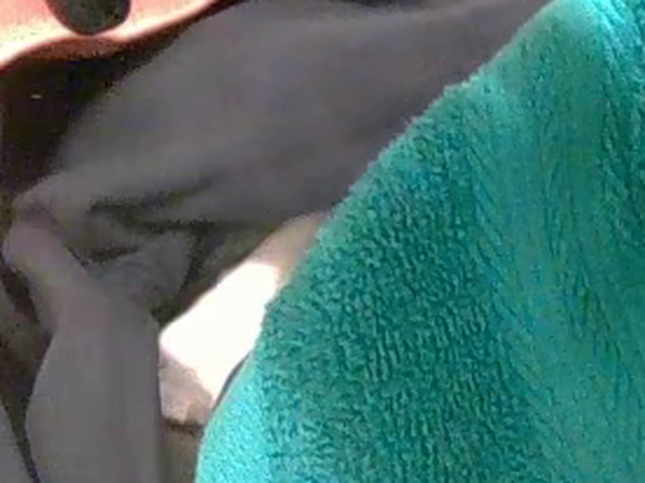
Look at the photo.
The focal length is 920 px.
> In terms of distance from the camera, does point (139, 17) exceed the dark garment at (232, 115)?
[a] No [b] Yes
b
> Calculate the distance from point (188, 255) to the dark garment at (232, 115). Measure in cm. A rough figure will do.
4 cm
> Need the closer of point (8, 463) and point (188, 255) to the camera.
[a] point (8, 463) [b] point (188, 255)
a
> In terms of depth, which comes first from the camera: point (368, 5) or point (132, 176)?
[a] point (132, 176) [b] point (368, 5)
a
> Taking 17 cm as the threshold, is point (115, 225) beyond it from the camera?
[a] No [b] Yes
b
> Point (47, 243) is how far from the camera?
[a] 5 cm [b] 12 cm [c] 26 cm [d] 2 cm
c
